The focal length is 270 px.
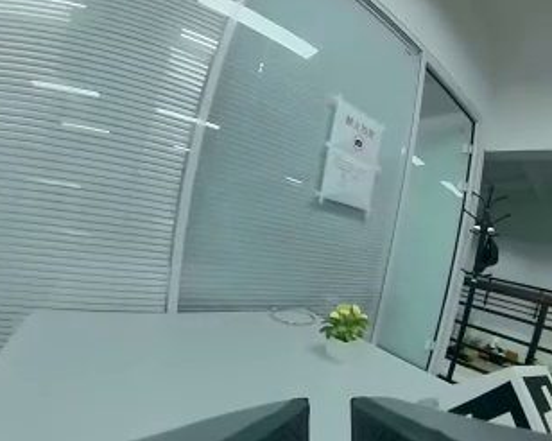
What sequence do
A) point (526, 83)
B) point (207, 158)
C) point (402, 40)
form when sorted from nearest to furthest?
point (207, 158)
point (402, 40)
point (526, 83)

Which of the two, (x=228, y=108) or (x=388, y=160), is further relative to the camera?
(x=388, y=160)

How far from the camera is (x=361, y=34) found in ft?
4.063

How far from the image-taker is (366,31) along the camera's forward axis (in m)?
1.254

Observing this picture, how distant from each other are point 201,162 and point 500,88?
8.878ft

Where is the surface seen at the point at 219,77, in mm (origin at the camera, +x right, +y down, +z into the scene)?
(-208, -507, 946)

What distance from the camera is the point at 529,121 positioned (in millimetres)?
1662

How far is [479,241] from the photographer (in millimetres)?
1681

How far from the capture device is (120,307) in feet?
2.655

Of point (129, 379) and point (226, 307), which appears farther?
point (226, 307)

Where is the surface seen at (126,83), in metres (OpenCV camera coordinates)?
(-0.474, -0.437, 0.802)

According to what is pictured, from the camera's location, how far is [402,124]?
140.8 cm

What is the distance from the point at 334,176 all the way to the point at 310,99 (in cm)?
34.5

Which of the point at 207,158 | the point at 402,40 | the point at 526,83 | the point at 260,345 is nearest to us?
the point at 260,345

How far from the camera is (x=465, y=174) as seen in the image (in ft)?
6.280

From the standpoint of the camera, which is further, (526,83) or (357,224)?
(526,83)

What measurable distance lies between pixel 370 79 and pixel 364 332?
136.2cm

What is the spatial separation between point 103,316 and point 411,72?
1.886 m

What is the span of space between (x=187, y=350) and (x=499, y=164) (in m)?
2.817

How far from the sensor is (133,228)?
2.747ft

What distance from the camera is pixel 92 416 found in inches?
12.56

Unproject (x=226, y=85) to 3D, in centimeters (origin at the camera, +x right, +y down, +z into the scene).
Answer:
(-18.4, -48.5, 95.9)

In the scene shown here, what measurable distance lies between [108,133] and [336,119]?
2.892 ft
